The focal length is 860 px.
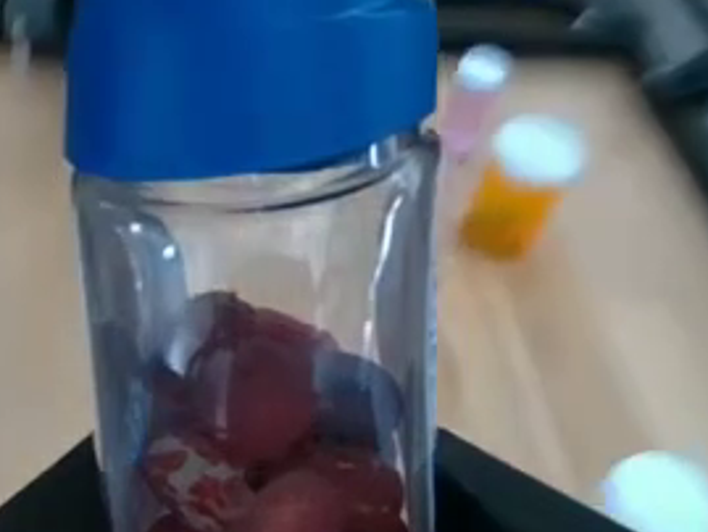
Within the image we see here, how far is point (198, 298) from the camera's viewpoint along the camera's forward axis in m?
0.08

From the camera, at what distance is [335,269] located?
3.14 inches

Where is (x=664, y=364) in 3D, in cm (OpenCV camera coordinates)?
(15.6, 5.2, 47.5)

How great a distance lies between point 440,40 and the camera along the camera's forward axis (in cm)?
62.1

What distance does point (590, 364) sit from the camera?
464 mm

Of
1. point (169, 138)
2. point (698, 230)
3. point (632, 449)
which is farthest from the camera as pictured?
point (698, 230)

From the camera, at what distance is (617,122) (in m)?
0.61

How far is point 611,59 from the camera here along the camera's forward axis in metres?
0.66

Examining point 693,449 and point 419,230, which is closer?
point 419,230

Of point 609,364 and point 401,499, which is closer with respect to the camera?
point 401,499

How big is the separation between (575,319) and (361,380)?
1.368 ft

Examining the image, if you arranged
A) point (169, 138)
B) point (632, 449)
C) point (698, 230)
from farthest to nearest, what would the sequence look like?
point (698, 230), point (632, 449), point (169, 138)

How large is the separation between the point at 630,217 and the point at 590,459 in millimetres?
182

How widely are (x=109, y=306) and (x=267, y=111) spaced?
2.4cm

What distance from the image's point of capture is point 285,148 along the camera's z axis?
0.241 ft

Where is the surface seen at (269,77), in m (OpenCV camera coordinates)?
(-0.007, -0.016, 0.072)

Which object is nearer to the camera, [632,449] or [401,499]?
[401,499]

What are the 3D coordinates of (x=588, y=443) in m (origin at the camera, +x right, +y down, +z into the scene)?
(0.108, 0.085, 0.430)

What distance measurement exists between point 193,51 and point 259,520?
4.2 centimetres

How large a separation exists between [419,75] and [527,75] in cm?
57.3

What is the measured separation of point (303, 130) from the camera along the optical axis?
0.242ft

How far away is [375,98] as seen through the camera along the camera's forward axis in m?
0.08

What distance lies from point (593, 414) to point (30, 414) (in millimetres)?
272
